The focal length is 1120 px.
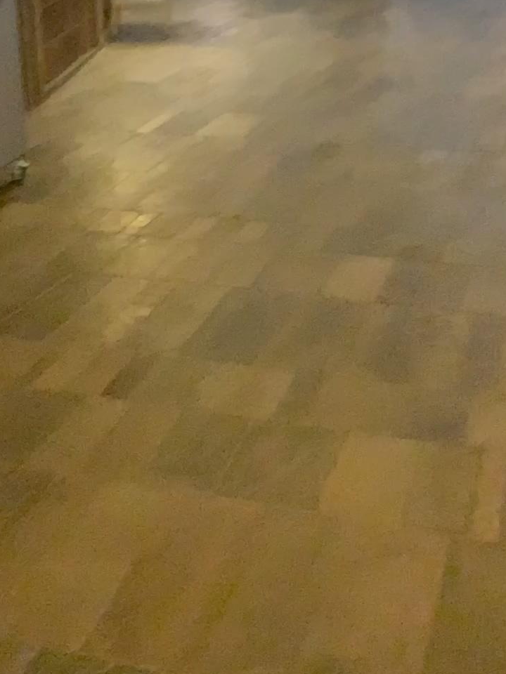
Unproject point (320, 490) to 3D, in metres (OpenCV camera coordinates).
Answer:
(0.17, 0.38, 2.86)

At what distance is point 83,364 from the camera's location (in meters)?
3.50

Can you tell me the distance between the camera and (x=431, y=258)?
14.2ft

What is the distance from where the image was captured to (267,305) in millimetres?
3909

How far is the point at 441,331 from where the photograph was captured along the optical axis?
146 inches

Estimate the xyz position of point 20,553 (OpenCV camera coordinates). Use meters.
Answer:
(-0.53, 0.49, 2.61)

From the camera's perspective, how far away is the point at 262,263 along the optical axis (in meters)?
4.28

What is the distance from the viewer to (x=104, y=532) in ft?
8.80

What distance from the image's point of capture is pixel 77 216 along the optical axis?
4.86 m

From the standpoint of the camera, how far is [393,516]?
108 inches

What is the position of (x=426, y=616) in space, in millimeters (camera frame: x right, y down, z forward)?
(353, 569, 2411)

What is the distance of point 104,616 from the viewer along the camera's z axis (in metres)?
2.41
